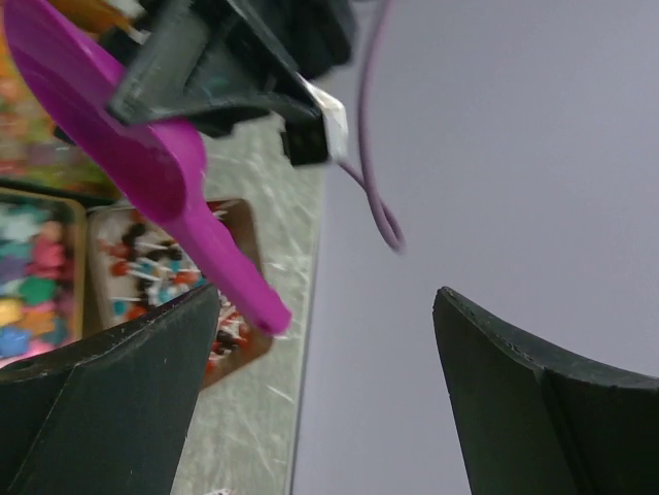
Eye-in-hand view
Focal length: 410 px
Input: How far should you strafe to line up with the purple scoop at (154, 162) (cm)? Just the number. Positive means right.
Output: -9.2
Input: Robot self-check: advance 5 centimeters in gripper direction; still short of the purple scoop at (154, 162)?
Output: yes
